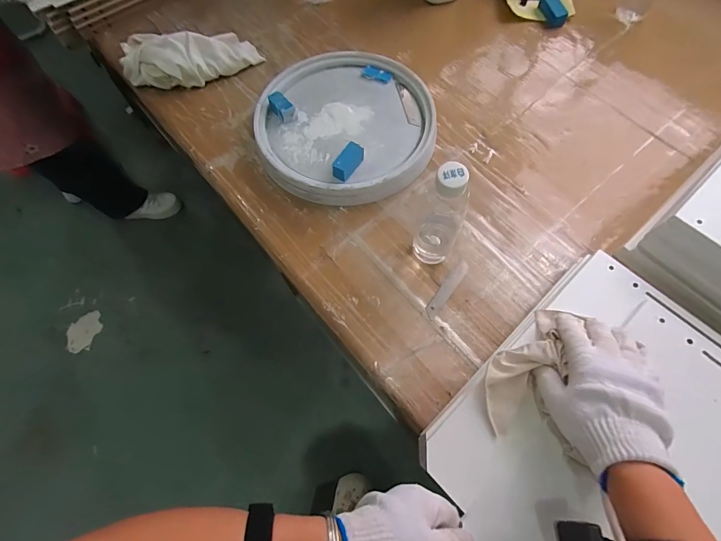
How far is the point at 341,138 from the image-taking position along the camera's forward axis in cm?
59.8

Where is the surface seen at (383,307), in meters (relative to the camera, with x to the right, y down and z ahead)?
(0.032, 0.051, 0.502)

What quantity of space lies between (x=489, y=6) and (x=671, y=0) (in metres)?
0.347

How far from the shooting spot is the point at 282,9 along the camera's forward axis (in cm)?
79.2

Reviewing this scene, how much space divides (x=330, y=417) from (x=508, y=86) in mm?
1111

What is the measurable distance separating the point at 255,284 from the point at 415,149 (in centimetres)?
90.6

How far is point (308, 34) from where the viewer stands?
74.4 cm

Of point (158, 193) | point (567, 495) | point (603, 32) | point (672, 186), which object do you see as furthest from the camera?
point (158, 193)

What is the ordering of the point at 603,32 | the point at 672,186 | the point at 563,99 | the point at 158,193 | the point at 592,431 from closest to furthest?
the point at 592,431
the point at 672,186
the point at 563,99
the point at 603,32
the point at 158,193

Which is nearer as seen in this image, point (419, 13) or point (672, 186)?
point (672, 186)

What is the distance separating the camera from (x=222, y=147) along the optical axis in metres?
0.627

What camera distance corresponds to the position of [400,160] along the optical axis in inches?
22.93

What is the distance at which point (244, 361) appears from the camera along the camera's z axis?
1.320 meters

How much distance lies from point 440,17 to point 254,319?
41.82 inches

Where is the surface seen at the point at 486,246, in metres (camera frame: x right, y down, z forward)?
(0.185, -0.035, 0.536)

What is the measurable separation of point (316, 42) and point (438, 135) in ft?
1.119

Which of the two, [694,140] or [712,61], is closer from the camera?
[694,140]

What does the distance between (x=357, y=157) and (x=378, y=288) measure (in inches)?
8.20

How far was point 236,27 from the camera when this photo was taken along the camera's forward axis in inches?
29.89

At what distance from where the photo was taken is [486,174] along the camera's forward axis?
0.583 metres

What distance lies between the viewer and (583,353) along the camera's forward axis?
34.4 cm

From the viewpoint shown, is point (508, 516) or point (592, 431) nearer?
point (592, 431)

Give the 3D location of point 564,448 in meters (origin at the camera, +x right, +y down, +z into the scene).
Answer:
(0.200, 0.175, 0.356)
